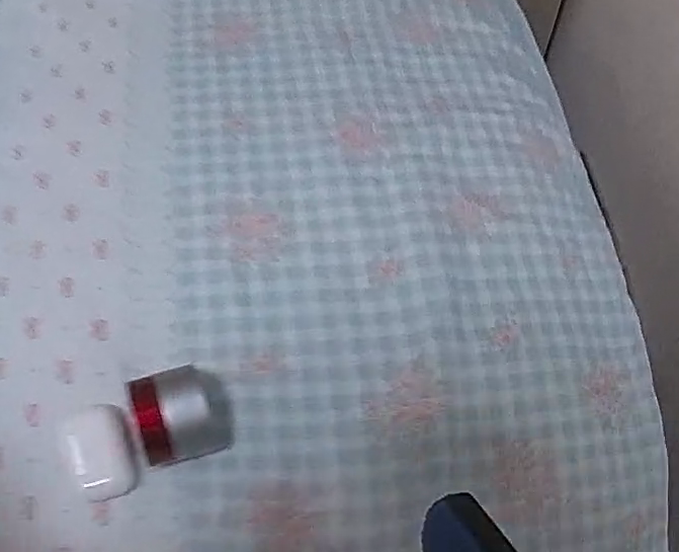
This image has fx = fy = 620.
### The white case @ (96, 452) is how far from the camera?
The range from the camera to the white case @ (96, 452) is 13.2 inches.

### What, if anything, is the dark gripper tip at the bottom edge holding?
It doesn't appear to be holding anything in view.

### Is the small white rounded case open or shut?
Shut

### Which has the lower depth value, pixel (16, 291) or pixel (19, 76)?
In the depth comparison of pixel (16, 291) and pixel (19, 76), the closer one is pixel (16, 291).

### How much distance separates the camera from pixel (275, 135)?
Pixel (275, 135) is at a depth of 18.5 inches.

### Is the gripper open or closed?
Can't tell; only one dark tip is visible

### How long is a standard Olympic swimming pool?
A standard Olympic swimming pool is 50 metres long.

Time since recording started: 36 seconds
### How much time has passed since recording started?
36 seconds have passed since recording started.

